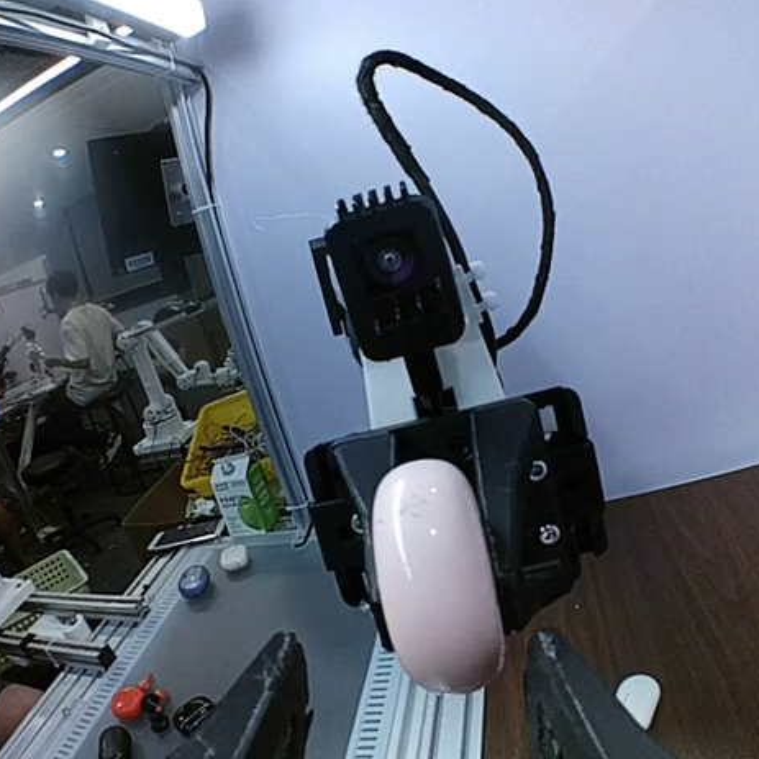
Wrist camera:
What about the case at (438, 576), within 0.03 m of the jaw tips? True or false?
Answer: true
